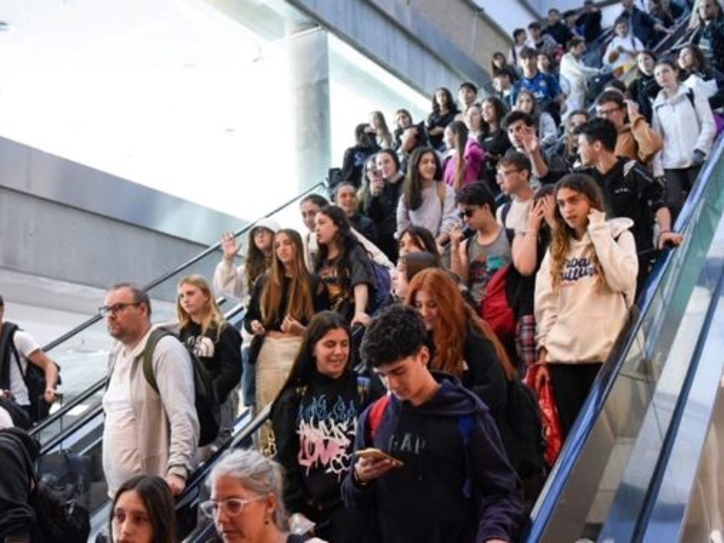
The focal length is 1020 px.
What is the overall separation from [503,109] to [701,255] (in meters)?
4.86

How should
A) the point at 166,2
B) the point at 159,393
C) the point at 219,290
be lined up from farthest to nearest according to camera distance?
the point at 166,2, the point at 219,290, the point at 159,393

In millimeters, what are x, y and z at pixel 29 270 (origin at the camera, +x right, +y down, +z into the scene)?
(-3379, -7, 10193)

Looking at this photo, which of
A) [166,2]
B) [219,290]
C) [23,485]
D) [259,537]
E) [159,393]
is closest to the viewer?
[259,537]

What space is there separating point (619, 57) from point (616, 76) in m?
1.07

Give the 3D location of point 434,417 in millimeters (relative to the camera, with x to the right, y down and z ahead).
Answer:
(209, 422, 2939)

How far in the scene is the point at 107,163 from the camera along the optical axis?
38.6 ft

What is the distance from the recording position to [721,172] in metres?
5.69

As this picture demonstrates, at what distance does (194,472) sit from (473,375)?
1527mm

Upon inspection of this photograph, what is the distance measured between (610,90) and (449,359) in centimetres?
495

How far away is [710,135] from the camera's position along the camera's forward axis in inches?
310

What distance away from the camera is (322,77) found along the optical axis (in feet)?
49.0

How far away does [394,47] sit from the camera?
56.9 feet

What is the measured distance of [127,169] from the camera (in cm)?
1204

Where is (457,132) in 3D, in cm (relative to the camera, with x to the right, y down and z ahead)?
(82, -119, 875)

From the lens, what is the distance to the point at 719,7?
10355 millimetres

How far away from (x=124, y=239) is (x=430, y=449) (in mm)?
9272

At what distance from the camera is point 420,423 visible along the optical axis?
9.67ft

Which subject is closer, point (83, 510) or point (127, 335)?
point (83, 510)

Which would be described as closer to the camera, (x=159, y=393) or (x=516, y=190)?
(x=159, y=393)

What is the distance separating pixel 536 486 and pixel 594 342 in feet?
2.90

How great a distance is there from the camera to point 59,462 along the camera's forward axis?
5253 millimetres

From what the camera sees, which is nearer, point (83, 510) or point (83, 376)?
point (83, 510)
